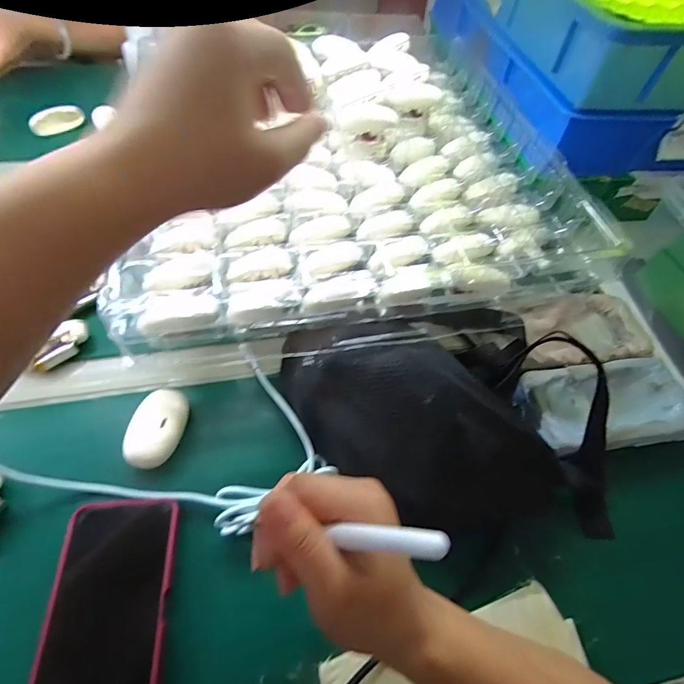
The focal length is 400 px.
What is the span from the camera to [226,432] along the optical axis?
1.309ft

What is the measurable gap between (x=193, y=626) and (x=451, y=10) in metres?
0.86

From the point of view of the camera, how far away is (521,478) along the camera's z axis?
320 mm

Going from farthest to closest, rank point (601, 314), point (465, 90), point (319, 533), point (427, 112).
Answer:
point (465, 90) → point (427, 112) → point (601, 314) → point (319, 533)

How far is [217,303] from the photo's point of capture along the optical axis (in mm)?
339

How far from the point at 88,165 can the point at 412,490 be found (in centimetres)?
28.5

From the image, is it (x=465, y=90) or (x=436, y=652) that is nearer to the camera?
(x=436, y=652)

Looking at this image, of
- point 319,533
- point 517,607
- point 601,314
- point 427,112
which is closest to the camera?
point 319,533

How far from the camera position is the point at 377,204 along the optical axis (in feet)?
1.48

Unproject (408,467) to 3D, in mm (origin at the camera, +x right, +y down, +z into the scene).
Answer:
(52, 98, 311)

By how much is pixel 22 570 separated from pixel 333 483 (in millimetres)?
293

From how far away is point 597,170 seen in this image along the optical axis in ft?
1.63

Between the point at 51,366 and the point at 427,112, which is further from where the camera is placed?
the point at 427,112

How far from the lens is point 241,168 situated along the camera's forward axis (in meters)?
0.19

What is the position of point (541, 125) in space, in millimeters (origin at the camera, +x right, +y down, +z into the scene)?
(226, -245, 452)

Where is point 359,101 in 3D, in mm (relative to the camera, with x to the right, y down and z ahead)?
(21, -285, 473)

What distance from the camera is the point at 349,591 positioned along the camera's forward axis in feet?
0.60

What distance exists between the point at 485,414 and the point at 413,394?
5.6 cm

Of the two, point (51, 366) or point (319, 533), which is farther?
point (51, 366)

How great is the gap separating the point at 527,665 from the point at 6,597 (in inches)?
14.76

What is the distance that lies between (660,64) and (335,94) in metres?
0.33

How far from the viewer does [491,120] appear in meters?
0.51

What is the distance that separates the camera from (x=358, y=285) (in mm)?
370
